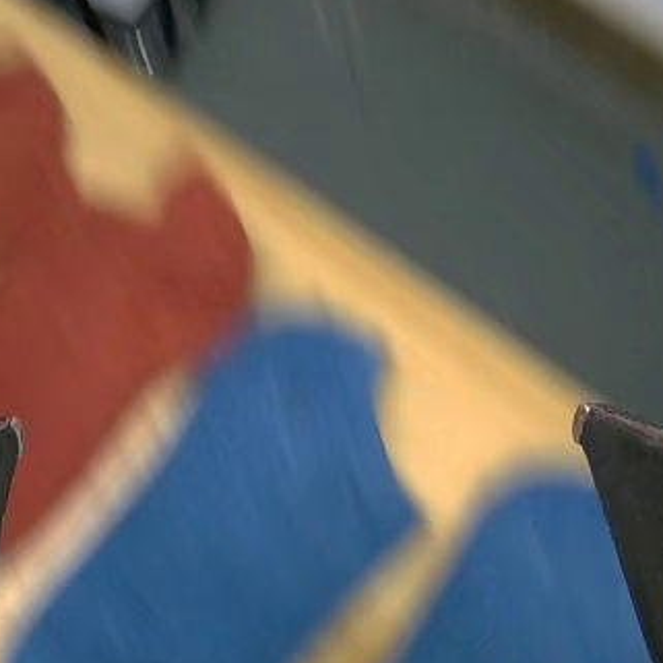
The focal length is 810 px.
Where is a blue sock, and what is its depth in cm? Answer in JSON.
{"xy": [275, 504], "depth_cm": 28.9}
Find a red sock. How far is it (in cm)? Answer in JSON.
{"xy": [104, 302], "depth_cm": 31.5}
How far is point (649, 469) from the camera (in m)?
0.089
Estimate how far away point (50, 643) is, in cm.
27.2
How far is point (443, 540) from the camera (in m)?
0.283
